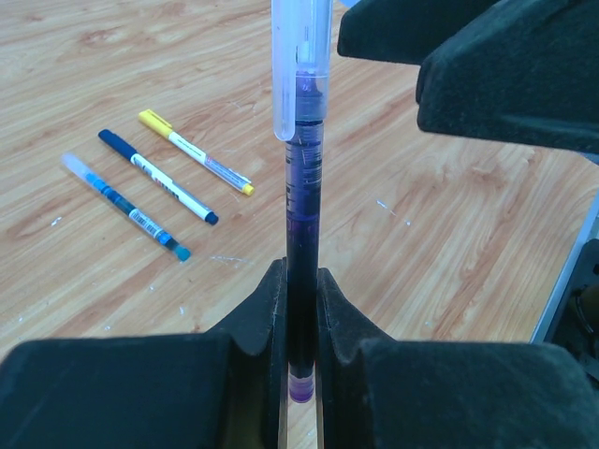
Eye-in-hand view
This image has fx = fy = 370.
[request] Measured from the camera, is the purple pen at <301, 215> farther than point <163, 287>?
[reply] No.
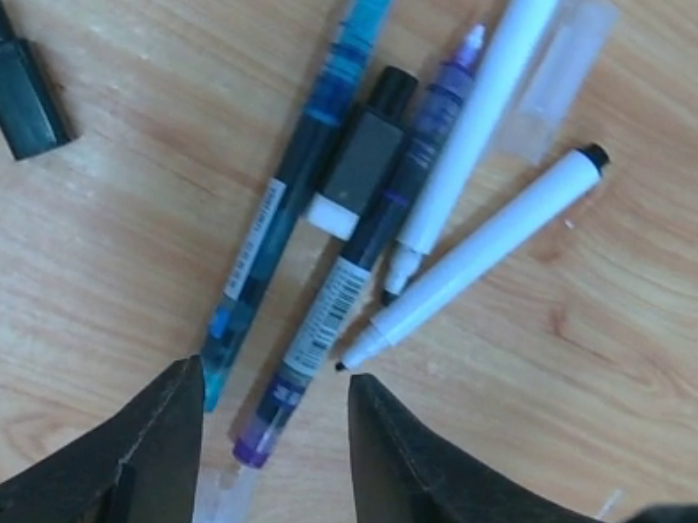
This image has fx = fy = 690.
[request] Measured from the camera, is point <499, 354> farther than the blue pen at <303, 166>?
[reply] Yes.
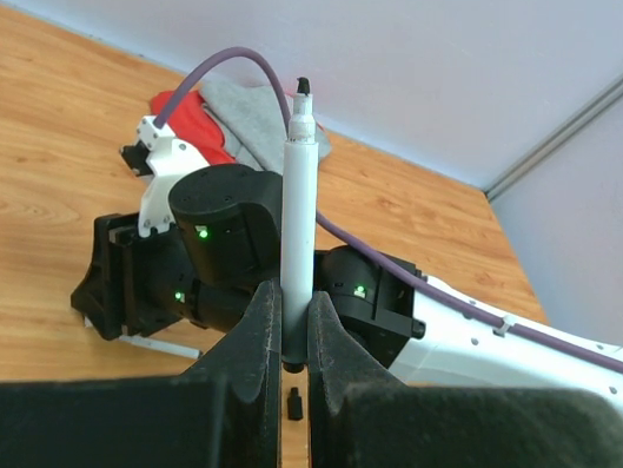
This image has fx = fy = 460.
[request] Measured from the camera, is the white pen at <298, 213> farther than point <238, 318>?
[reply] No.
